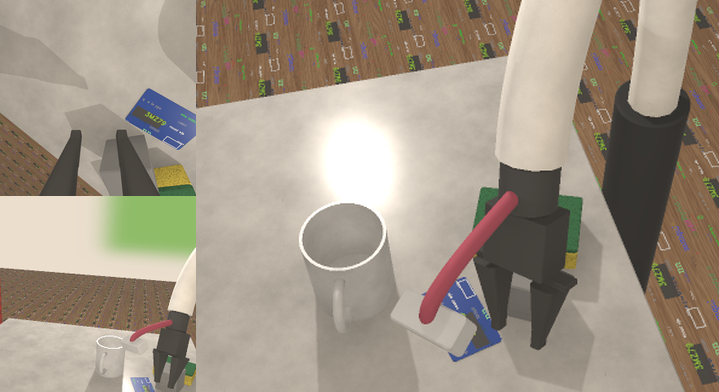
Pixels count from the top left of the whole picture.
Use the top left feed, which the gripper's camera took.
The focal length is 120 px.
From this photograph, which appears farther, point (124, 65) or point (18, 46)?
point (18, 46)

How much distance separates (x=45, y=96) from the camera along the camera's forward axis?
0.19 m

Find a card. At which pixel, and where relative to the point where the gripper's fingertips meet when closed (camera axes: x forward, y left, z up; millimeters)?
(163, 119), offset (34, -84, 8)

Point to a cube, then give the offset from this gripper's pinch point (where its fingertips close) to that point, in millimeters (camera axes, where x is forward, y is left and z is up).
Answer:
[112,165], offset (17, -16, -42)

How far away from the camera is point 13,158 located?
1.33 meters

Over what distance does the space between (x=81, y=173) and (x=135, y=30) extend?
0.25m

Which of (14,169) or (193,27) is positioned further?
(14,169)

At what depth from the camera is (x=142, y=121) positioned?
0.17 metres

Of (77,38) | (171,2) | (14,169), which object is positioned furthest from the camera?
(14,169)

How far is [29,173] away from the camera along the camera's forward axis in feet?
4.49

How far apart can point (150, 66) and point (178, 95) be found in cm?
4.8

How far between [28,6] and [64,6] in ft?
0.15

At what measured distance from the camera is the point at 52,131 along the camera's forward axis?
209 millimetres

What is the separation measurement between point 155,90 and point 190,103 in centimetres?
4.3

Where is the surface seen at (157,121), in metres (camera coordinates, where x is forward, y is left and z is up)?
(0.161, -0.078, -0.030)

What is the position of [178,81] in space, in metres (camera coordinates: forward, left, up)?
(0.140, -0.092, 0.019)

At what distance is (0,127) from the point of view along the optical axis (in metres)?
1.20

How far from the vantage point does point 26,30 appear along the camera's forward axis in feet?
0.51

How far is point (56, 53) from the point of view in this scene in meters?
0.16
